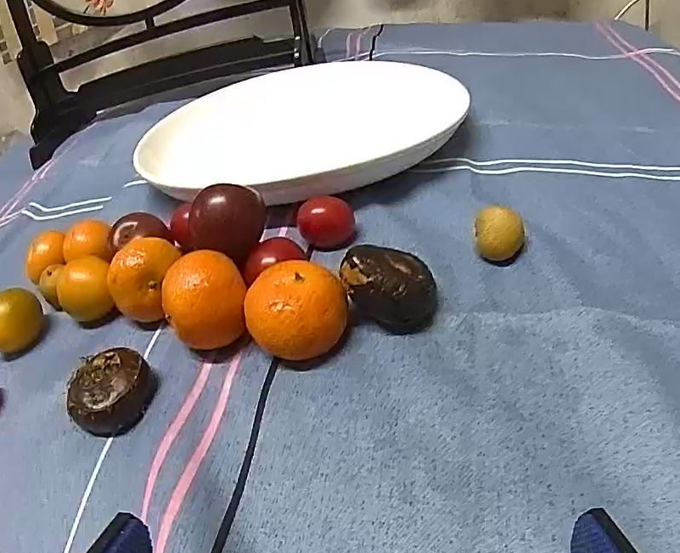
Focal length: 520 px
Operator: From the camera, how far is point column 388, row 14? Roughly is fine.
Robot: About 44in
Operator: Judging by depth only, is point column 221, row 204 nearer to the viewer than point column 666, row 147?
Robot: Yep
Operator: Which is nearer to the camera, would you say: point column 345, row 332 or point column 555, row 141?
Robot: Point column 345, row 332
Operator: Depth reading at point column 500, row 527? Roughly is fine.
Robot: About 6in
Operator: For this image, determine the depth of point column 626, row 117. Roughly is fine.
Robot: About 15in
